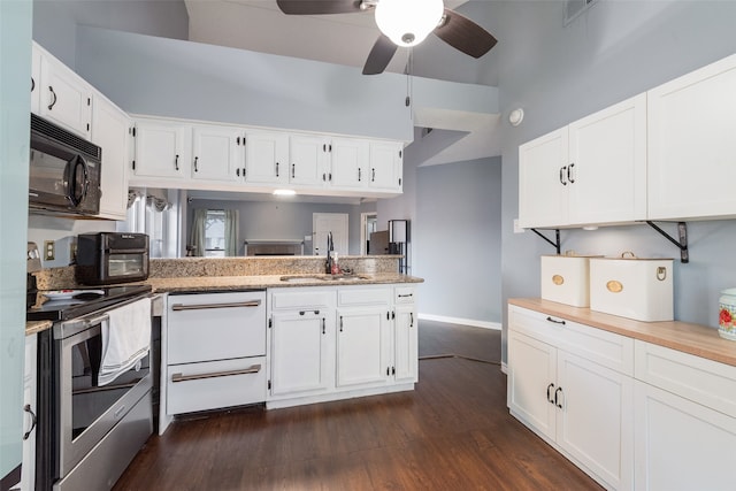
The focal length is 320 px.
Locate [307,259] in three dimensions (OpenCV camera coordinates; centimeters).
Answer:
(-58, 13, 309)

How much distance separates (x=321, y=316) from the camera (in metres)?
2.48

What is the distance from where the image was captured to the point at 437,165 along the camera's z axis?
5.25m

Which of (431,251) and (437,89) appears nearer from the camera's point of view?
(437,89)

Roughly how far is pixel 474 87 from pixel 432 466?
336cm

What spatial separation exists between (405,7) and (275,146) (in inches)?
64.8

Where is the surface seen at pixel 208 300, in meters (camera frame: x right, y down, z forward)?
(-1.11, 0.39, 2.24)

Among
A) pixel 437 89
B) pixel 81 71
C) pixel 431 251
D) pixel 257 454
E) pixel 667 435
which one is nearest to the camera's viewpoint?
pixel 667 435

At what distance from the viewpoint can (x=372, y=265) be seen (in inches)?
127

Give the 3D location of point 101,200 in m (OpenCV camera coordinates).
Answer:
(-1.70, -0.29, 2.04)

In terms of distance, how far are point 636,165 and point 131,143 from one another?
3.35 m

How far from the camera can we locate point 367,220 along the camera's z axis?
7.30 meters

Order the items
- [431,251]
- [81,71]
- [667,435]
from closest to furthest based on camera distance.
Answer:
[667,435]
[81,71]
[431,251]

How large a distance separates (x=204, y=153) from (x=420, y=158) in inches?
139

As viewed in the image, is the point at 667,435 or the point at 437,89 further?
the point at 437,89

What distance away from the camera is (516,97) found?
3143mm

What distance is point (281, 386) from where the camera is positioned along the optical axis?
239 cm

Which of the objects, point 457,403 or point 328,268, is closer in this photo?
point 457,403

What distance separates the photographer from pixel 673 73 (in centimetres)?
181

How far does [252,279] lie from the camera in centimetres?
267

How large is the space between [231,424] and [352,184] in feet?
6.92

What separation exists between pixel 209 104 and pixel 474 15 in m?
3.20

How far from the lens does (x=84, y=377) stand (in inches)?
56.1
